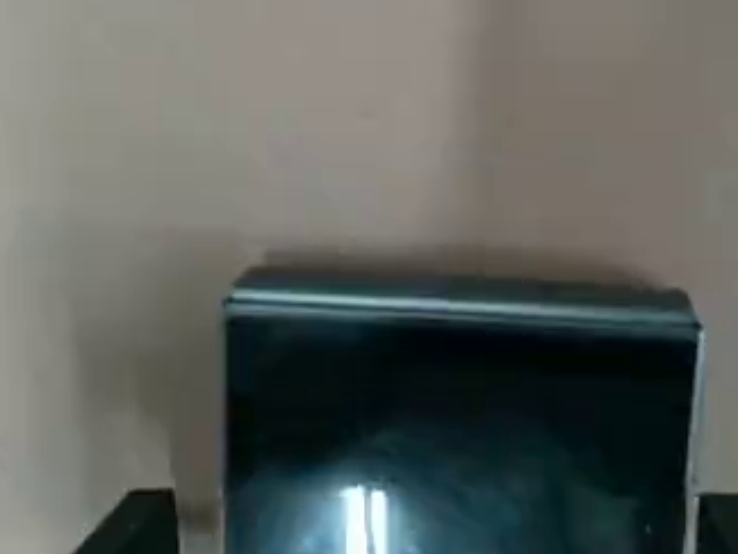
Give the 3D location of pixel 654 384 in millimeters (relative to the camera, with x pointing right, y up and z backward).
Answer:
(42, -16, -128)

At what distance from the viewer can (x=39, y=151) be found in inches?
5.96

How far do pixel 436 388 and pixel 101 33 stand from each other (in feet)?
0.254

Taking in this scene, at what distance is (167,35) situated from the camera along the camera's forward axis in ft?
0.470

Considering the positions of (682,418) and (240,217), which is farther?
(240,217)

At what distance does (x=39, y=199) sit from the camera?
153 mm

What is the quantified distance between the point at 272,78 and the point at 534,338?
5.8cm

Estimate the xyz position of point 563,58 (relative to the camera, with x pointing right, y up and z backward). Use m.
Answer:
(0.030, 0.034, -0.133)

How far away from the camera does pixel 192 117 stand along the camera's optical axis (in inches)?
5.73

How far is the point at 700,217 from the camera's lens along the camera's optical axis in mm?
135

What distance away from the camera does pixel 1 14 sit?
14.7 cm

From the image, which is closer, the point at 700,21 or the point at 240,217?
the point at 700,21

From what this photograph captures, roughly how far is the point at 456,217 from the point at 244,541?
6.1cm

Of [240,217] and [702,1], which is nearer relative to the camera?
[702,1]

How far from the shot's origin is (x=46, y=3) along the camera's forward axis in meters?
0.145

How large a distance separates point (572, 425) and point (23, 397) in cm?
9.4

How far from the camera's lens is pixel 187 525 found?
0.536 feet

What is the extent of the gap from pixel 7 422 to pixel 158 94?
64mm

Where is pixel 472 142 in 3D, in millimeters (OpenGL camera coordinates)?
(17, 21, -138)

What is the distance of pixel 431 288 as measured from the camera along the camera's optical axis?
13.8 centimetres
